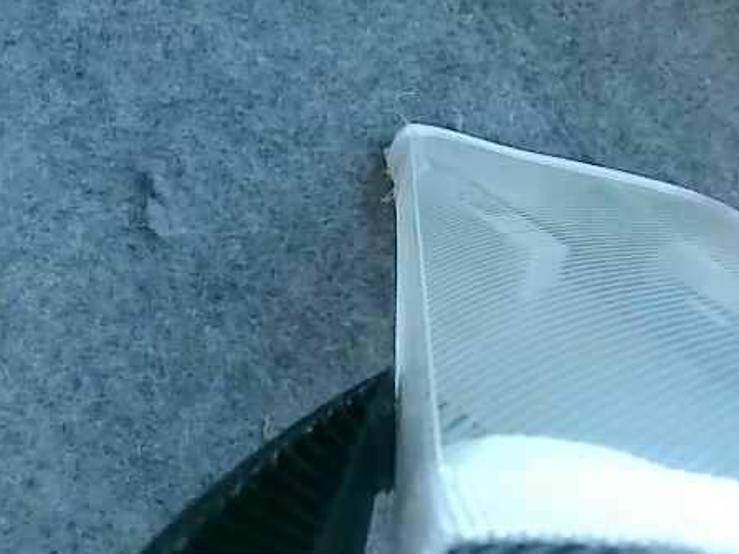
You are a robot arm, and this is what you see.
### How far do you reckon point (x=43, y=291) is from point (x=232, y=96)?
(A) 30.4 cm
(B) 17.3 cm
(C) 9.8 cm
(C)

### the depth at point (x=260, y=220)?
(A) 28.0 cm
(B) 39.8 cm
(A)

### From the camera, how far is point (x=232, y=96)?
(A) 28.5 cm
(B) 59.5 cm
(A)

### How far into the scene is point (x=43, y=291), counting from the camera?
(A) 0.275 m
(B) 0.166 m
(A)

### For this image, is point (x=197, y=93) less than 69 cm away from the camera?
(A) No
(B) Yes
(B)

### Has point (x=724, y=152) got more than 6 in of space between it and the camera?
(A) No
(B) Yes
(B)

